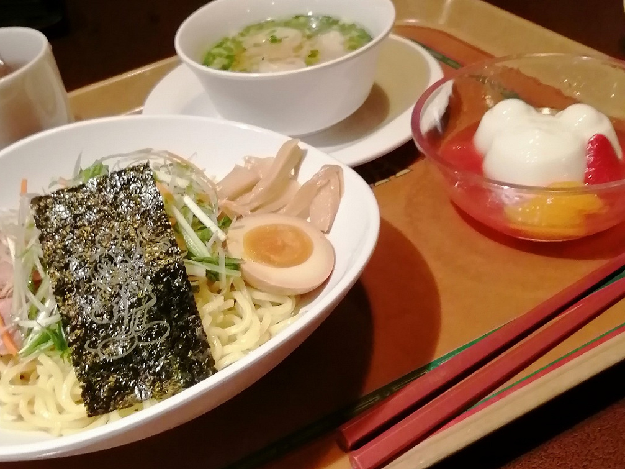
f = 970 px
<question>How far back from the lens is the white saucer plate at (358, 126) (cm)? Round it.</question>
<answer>54 centimeters</answer>
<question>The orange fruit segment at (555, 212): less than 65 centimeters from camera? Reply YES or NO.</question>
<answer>YES</answer>
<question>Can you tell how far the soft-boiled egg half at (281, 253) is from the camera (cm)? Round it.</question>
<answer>44 centimeters</answer>
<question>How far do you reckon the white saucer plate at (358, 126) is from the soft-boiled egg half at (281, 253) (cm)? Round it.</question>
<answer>13 centimeters</answer>
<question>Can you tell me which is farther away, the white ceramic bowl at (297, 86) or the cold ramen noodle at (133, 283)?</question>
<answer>the white ceramic bowl</answer>
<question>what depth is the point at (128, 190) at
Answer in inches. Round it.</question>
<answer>17 inches</answer>
